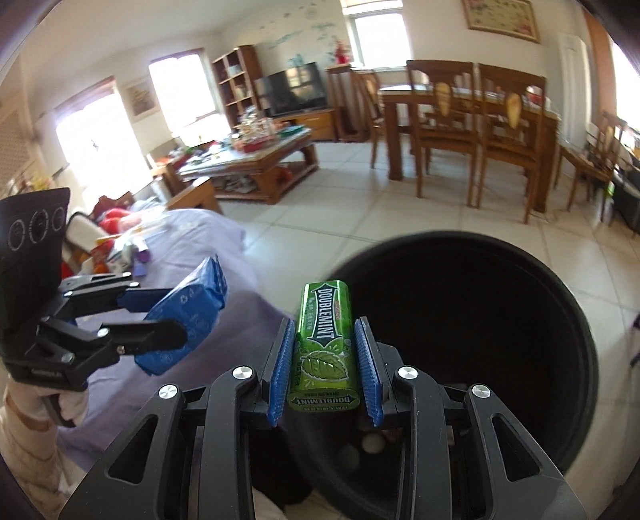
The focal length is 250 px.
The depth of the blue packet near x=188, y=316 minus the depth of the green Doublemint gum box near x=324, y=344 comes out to 2 cm.
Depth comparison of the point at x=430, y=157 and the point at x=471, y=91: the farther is the point at x=430, y=157.
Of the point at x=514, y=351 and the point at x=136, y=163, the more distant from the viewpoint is the point at x=136, y=163.
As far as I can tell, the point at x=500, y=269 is 21 cm from the camera.
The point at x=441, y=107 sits 115 cm from the camera.
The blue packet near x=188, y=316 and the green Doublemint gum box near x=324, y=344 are 8 cm apart.
